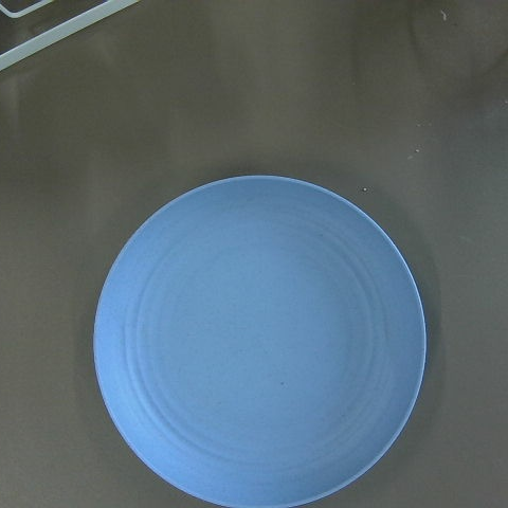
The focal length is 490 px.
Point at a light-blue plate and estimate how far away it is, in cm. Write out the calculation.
Pixel: (259, 340)
Edge pixels: (93, 341), (425, 341)
Size in the image = 425 - 93 = 332 px
Actual size ≈ 23.0 cm
Distance from the camera = focal length · actual size / size in the image = 490 · 23.0 / 332 = 33.9 cm
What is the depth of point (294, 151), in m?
0.368
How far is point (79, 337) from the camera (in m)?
0.362
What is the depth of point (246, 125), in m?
0.369
